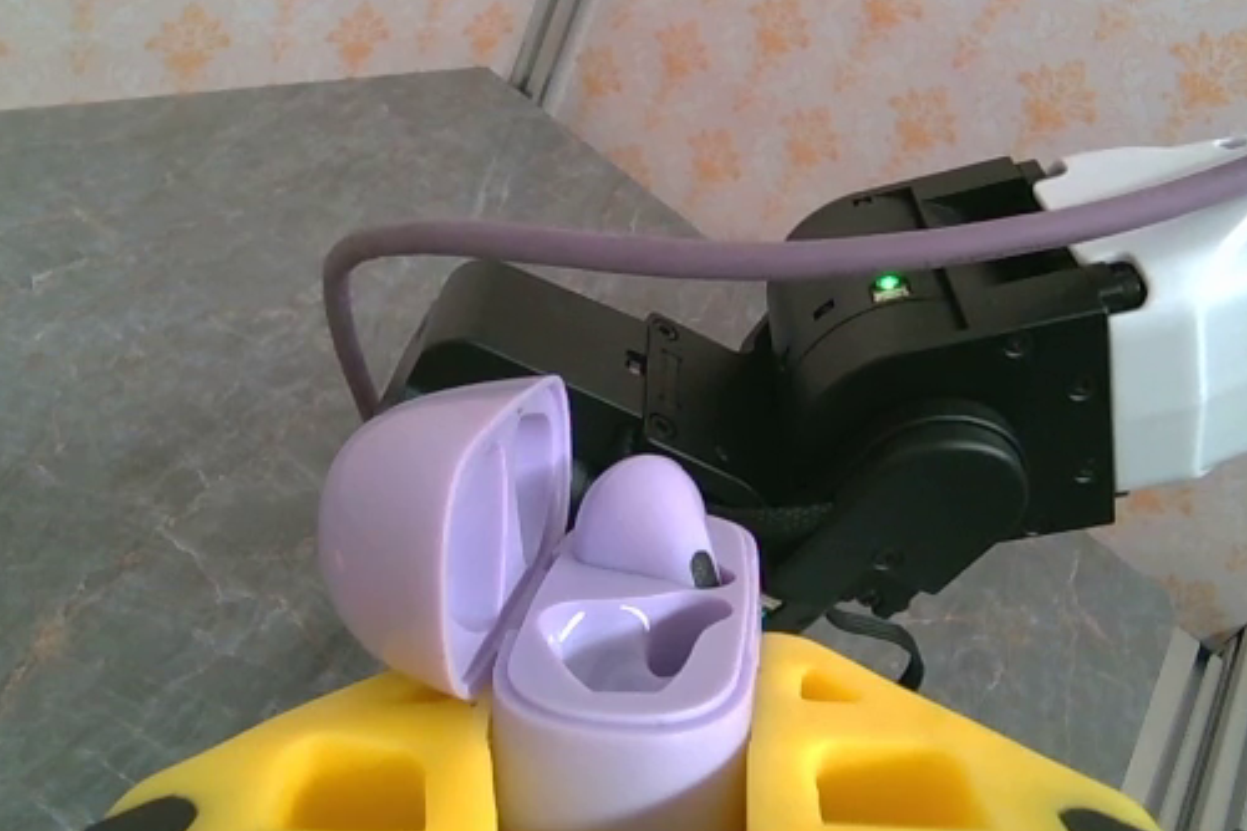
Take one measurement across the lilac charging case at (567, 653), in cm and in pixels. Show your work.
Actual span ≈ 3.0 cm
Opposite edges: (372, 653), (757, 653)
Apparent span = 757 - 372 = 385 px
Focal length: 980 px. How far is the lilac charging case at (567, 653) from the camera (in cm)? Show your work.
Depth = focal length × actual span / apparent span = 980 × 3.0 / 385 = 7.6 cm
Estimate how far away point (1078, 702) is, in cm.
54.1
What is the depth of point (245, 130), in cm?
66.7
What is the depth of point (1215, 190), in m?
0.18
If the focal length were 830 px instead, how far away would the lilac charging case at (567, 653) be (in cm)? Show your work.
Depth = focal length × actual span / apparent span = 830 × 3.0 / 385 = 6.5 cm
